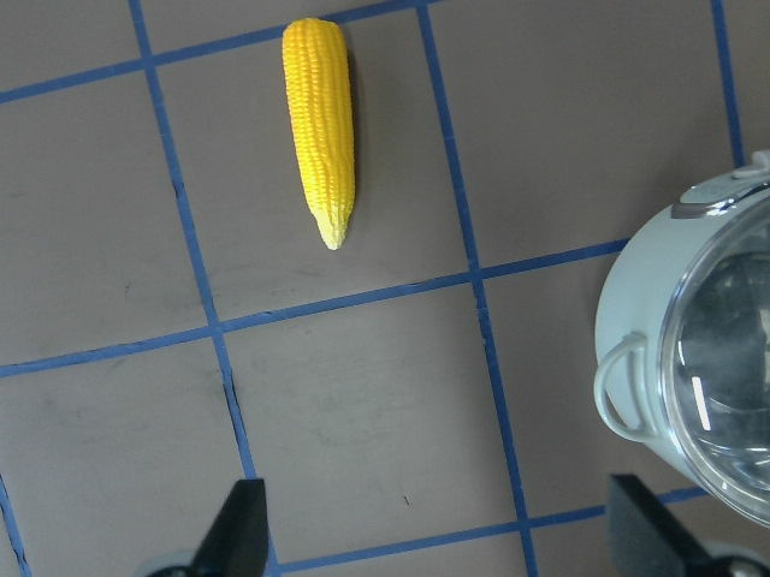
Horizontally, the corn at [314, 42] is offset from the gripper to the left.
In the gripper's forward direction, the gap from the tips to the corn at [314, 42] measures 295 millimetres.
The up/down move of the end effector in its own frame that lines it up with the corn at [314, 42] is 220 millimetres up.
